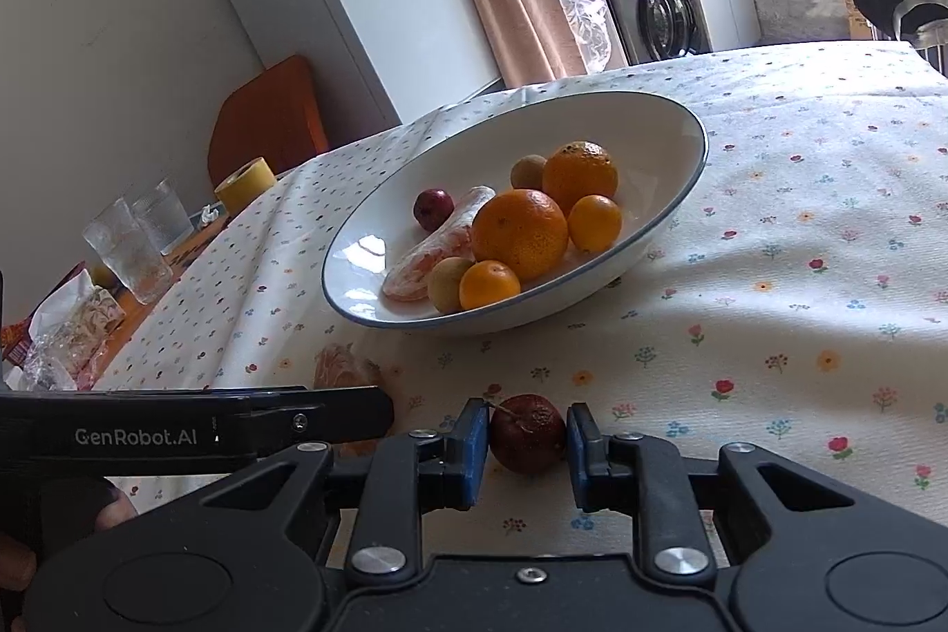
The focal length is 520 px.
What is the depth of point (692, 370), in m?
0.175
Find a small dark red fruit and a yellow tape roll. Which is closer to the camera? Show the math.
Small dark red fruit: pixel (525, 425), depth ≈ 13.4 cm
Yellow tape roll: pixel (238, 192), depth ≈ 57.5 cm
Depths: 13.4 < 57.5
Answer: small dark red fruit
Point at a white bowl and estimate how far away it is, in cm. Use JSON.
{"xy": [656, 142], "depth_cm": 26.2}
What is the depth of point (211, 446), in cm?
11.8
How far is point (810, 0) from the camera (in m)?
2.083
